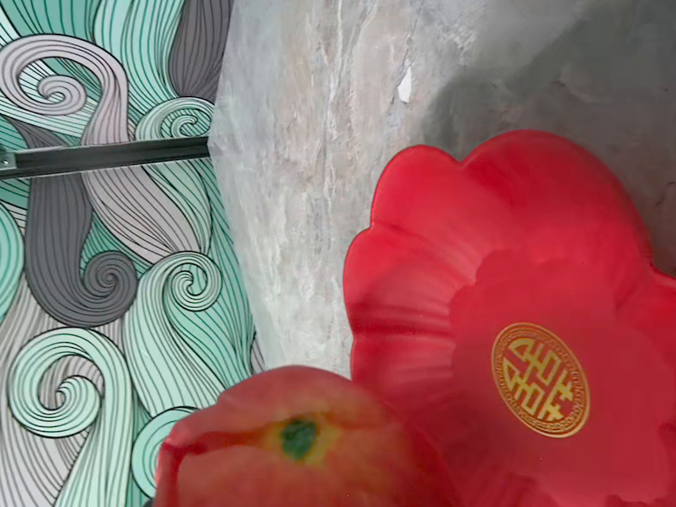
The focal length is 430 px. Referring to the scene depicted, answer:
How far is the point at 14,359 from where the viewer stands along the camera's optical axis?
658 millimetres

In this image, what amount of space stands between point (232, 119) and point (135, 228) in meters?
0.297

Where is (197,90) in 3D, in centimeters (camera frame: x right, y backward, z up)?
(-25.0, -75.9, 26.9)

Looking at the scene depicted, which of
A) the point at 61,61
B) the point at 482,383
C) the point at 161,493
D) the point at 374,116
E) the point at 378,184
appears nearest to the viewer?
the point at 161,493

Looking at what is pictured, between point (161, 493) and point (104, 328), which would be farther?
point (104, 328)

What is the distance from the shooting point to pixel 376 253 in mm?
294

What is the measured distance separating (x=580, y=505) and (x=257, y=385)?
226 mm

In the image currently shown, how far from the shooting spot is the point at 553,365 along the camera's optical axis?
235 mm

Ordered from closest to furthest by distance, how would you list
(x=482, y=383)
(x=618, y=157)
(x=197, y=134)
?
(x=618, y=157) → (x=482, y=383) → (x=197, y=134)

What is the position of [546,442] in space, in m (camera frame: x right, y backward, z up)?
(0.114, -0.246, -0.099)

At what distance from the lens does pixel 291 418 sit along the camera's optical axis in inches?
3.16

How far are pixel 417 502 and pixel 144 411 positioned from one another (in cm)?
76.5

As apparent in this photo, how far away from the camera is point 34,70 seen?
23.67 inches

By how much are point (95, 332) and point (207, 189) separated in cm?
33.8

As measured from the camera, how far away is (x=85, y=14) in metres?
0.559

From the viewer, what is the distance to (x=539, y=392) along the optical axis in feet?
0.803

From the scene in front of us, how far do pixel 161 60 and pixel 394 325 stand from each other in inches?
22.85

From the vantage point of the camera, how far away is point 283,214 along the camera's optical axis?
21.64 inches

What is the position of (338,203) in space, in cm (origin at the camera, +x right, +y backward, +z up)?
(-0.1, -41.7, 4.4)

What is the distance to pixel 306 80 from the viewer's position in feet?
1.417

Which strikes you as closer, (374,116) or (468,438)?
(468,438)

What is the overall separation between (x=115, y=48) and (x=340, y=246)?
0.470 meters

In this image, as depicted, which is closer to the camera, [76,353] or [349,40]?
[349,40]
